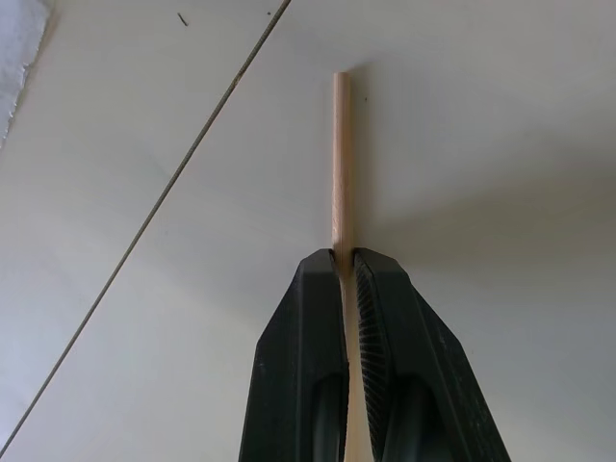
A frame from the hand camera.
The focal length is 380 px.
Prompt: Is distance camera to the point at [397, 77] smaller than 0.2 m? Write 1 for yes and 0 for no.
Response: 1

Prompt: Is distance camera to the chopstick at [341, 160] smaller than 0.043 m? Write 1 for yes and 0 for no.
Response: 0

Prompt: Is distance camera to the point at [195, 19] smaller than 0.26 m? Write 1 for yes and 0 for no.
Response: 1

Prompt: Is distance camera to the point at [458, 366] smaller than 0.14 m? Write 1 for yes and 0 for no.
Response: 1

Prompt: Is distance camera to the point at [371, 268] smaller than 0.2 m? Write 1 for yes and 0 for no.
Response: 1

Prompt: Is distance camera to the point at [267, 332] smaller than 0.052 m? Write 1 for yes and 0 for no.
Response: 0

